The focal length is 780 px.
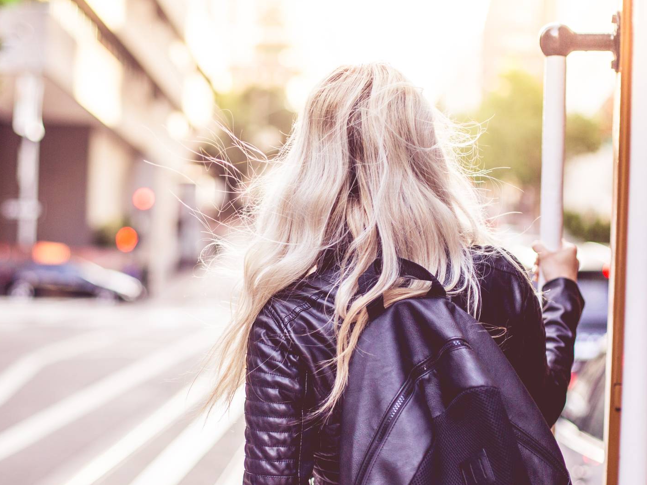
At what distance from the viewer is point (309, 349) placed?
5.13ft

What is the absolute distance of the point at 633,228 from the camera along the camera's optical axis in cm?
186

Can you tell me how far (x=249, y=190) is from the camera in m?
2.17

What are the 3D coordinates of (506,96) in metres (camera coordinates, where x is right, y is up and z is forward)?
(7.25, 5.74, 31.38)

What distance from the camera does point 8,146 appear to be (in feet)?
108

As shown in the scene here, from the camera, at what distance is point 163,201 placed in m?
42.0

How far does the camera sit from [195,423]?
7356 mm

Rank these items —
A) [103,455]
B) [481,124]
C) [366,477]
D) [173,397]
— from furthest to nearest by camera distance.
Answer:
[173,397] > [103,455] > [481,124] > [366,477]

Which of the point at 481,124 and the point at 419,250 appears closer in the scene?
the point at 419,250

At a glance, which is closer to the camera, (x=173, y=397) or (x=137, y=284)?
(x=173, y=397)

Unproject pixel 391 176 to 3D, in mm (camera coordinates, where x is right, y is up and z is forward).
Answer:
(144, 139, 1664)

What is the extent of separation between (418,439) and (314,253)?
1.53 ft

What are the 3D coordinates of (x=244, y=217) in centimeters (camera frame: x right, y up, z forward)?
(-25, 8, 243)

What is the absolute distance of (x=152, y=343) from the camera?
14.2m

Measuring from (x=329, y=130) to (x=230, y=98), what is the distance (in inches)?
2239

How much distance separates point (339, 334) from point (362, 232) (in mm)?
234

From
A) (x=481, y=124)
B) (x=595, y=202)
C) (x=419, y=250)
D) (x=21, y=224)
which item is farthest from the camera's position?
(x=21, y=224)

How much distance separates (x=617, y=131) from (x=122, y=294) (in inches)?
953

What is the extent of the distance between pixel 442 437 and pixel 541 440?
185mm

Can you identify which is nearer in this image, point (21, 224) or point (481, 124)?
point (481, 124)

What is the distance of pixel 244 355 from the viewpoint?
1782 mm

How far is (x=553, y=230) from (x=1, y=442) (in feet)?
20.0

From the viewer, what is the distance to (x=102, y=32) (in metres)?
33.8
